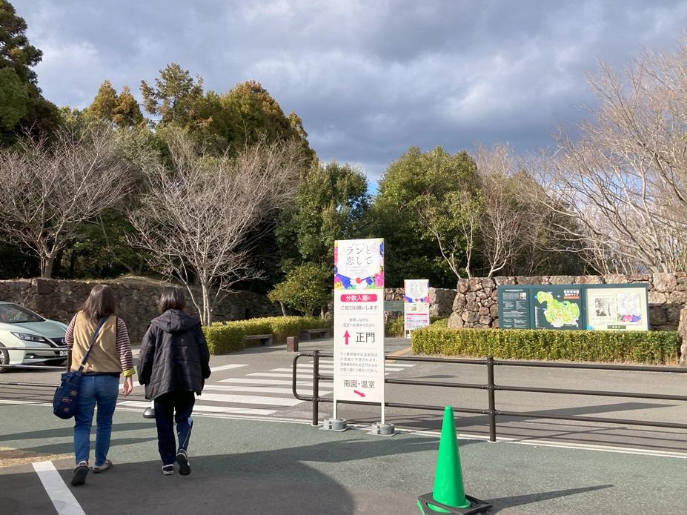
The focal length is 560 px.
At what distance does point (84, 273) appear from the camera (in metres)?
26.5

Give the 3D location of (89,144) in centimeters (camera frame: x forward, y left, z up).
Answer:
(2508, 1138, 508)

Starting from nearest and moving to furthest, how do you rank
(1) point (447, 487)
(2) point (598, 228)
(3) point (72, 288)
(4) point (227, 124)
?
(1) point (447, 487) → (3) point (72, 288) → (2) point (598, 228) → (4) point (227, 124)

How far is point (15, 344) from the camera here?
1226 cm

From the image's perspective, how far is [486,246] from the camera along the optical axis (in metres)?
29.5

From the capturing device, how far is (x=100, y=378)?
4731 millimetres

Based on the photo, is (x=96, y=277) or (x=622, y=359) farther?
(x=96, y=277)

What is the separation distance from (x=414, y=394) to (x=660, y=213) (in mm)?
14008

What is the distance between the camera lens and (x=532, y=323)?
16.7m

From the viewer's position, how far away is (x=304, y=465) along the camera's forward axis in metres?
5.10

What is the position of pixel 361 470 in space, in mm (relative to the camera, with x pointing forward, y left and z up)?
(4939, -156, -1871)

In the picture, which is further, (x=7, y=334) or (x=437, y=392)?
(x=7, y=334)

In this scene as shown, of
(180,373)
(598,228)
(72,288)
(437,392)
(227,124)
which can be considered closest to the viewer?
(180,373)

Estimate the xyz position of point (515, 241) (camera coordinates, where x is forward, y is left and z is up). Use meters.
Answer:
(29.43, -9.03, 0.86)

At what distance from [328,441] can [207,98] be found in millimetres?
32361

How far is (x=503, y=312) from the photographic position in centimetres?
1731

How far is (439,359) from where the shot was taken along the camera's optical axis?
21.9 ft

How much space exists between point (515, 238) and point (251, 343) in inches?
606

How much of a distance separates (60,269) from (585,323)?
73.5 feet

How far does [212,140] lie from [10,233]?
1305cm

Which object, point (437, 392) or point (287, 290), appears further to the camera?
point (287, 290)

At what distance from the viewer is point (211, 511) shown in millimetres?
3968

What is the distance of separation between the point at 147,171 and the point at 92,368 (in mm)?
22984
